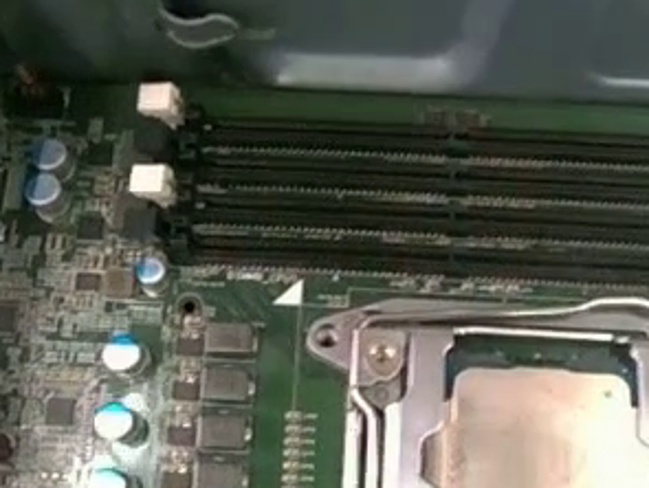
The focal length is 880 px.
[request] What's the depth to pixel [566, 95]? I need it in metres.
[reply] It's roughly 0.218 m from the lens.
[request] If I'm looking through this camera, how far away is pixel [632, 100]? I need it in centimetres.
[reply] Looks like 21.5 cm.
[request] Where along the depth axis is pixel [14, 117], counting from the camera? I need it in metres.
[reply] 0.218 m from the camera.
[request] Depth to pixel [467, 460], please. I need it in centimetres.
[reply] Around 18.1 cm.
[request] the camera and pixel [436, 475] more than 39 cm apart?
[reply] No.
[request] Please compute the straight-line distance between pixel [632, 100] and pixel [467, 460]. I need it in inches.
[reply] They're about 3.9 in apart.
